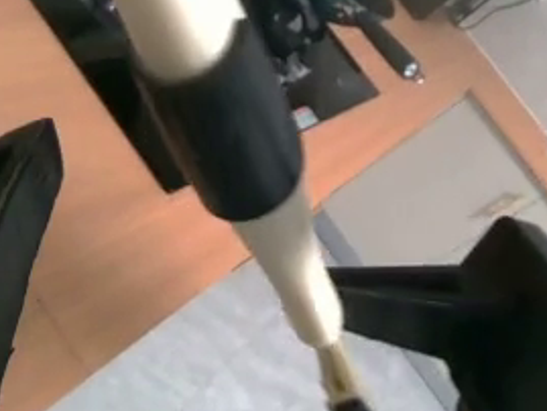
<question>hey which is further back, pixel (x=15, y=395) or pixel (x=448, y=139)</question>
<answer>pixel (x=448, y=139)</answer>
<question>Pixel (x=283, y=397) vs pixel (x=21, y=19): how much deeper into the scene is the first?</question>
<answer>1.24 metres</answer>
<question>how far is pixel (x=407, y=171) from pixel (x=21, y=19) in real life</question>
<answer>1.50 metres</answer>
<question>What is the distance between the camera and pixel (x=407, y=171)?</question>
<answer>2.00 metres</answer>
